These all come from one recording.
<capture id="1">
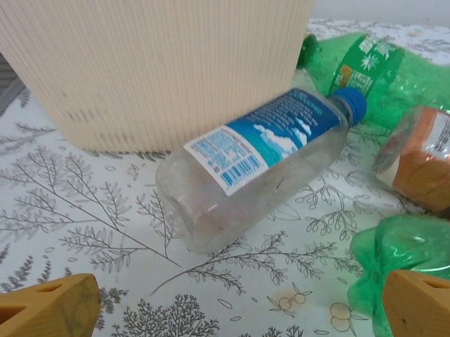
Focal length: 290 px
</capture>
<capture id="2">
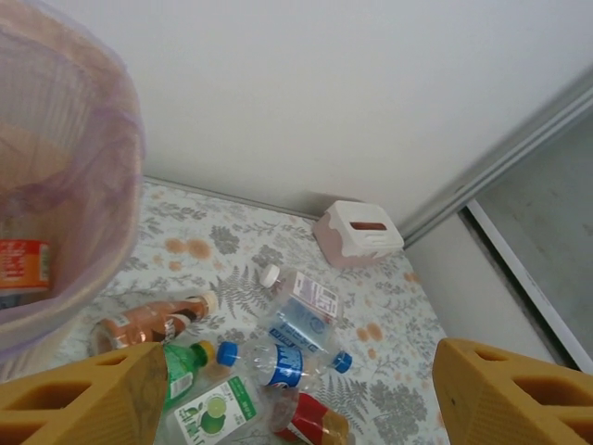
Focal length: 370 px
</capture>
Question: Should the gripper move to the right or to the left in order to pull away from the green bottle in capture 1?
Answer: left

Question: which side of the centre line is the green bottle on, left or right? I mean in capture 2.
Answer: left

